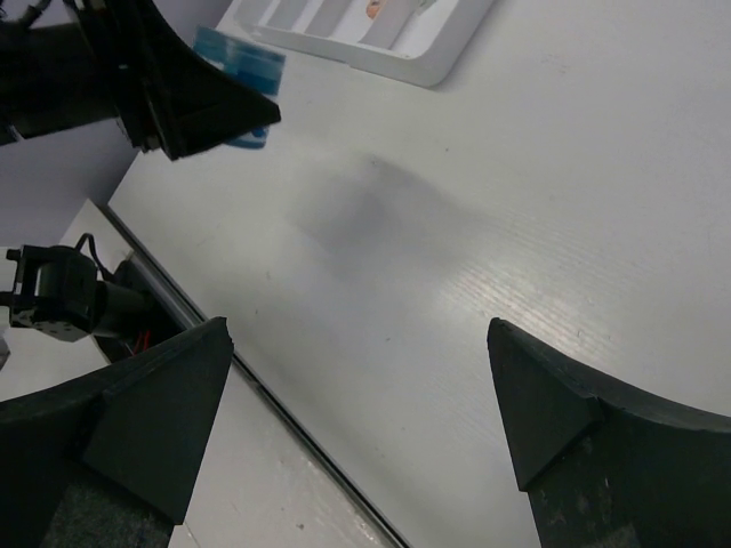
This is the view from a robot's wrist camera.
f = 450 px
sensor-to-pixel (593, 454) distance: 77 millimetres
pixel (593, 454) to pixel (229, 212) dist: 520 millimetres
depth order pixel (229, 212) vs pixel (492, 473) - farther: pixel (229, 212)
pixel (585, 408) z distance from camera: 80 millimetres
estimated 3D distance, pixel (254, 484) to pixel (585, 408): 392 millimetres
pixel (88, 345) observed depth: 606 millimetres
